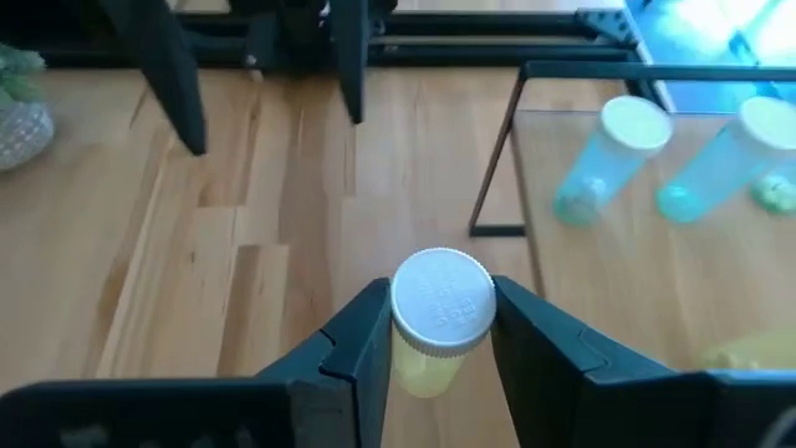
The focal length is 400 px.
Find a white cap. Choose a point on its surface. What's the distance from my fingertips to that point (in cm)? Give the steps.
Where the fingertips would meet: at (445, 293), depth ≈ 10.9 cm
White cap: at (443, 286), depth ≈ 9.8 cm
Forward = object depth - fingertip depth = 9.8 - 10.9 = -1.1 cm
Right of the fingertips ≈ -0.2 cm
Down from the fingertips ≈ -0.3 cm
Straight-line distance = √(forward² + right² + down²) = √((-1.1)² + (-0.2)² + (-0.3)²) = 1.2 cm
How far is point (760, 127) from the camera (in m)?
0.154
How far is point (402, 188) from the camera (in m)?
0.383
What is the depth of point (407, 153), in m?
0.404
